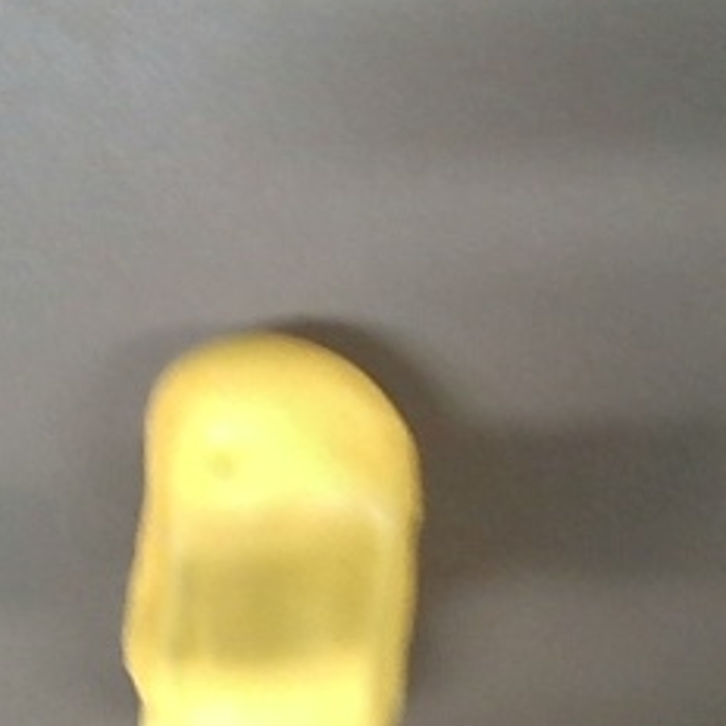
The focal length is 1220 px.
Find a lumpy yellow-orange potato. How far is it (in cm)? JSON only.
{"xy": [273, 577], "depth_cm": 21.3}
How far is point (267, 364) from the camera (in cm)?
21.6
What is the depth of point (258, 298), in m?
0.245
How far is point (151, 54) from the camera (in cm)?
23.4
